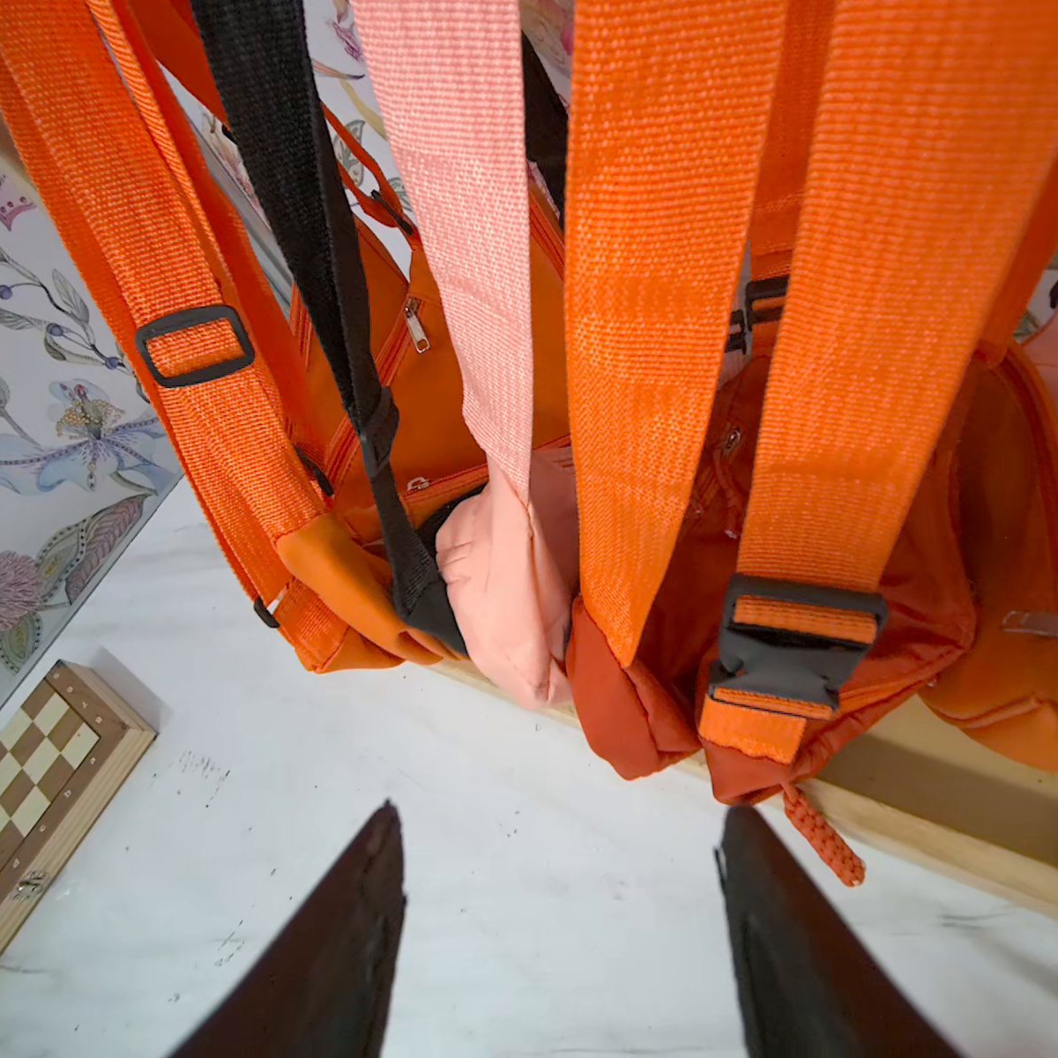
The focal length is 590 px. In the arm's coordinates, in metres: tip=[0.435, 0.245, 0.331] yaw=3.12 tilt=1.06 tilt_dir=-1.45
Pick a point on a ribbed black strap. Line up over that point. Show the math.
Ribbed black strap: pixel (289, 189)
Spot straight below the gripper: (689, 903)
Gap right in the image ≈ -0.070 m
Gap up in the image ≈ 0.147 m
Image right, in the arm's axes = (cos(yaw), sin(yaw)) = (cos(3.12), sin(3.12)) = (-1.000, 0.022)
Image up, in the arm's axes = (-sin(yaw), cos(yaw)) = (-0.022, -1.000)
Move = gap right * image right + gap up * image up = -0.070 * (-1.000, 0.022) + 0.147 * (-0.022, -1.000) = (0.067, -0.149) m
New position = tip + move = (0.435, 0.245) + (0.067, -0.149) = (0.502, 0.096) m
Distance to move = sqrt(0.067^2 + (-0.149)^2) = 0.163 m
Lined up before moving (within 0.02 m)? 0.163 >= 0.02, so no
